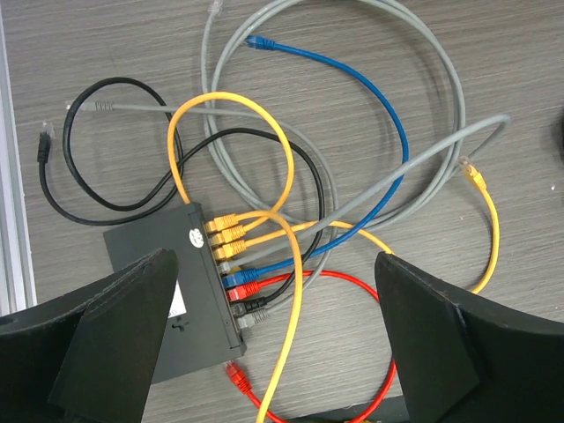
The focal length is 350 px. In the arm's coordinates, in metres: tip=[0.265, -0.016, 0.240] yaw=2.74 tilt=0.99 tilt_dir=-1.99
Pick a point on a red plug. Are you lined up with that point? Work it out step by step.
Red plug: pixel (240, 293)
Going straight down, the gripper lands at: (272, 254)
Gap right in the picture ≈ -0.032 m
Gap up in the picture ≈ -0.037 m
Picture right, in the arm's axes = (cos(yaw), sin(yaw)) = (cos(2.74), sin(2.74)) = (-0.920, 0.391)
Picture up, in the arm's axes = (-sin(yaw), cos(yaw)) = (-0.391, -0.920)
Move = gap right × picture right + gap up × picture up = -0.032 × (-0.920, 0.391) + (-0.037) × (-0.391, -0.920) = (0.044, 0.022) m
New position = tip + move = (0.265, -0.016) + (0.044, 0.022) = (0.309, 0.006) m
Distance to move = √(0.044² + 0.022²) = 0.049 m
Lined up (within 0.02 m)? 0.049 ≥ 0.02, so no
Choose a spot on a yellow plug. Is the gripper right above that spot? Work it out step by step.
Yellow plug: pixel (226, 251)
Going straight down, the gripper lands at: (272, 254)
Gap right in the picture ≈ -0.046 m
Gap up in the picture ≈ 0.003 m
Picture right, in the arm's axes = (cos(yaw), sin(yaw)) = (cos(2.74), sin(2.74)) = (-0.920, 0.391)
Picture up, in the arm's axes = (-sin(yaw), cos(yaw)) = (-0.391, -0.920)
Move = gap right × picture right + gap up × picture up = -0.046 × (-0.920, 0.391) + 0.003 × (-0.391, -0.920) = (0.041, -0.021) m
New position = tip + move = (0.265, -0.016) + (0.041, -0.021) = (0.306, -0.037) m
Distance to move = √(0.041² + (-0.021)²) = 0.046 m
Lined up (within 0.02 m)? 0.046 ≥ 0.02, so no
